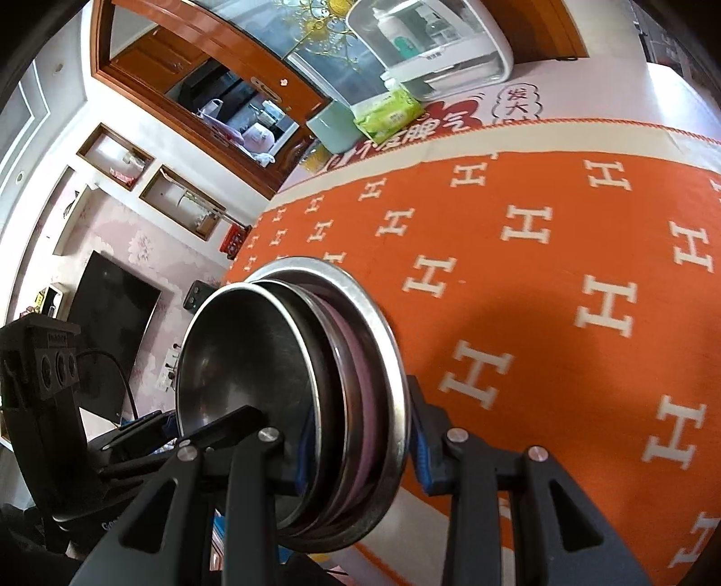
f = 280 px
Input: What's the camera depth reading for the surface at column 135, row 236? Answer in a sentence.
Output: The depth of the surface at column 135, row 236 is 1.36 metres.
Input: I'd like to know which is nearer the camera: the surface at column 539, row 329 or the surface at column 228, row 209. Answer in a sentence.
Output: Comparing the surface at column 539, row 329 and the surface at column 228, row 209, the smaller distance from the camera belongs to the surface at column 539, row 329.
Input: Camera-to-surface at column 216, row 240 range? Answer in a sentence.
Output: The surface at column 216, row 240 has a depth from the camera of 1.69 metres.
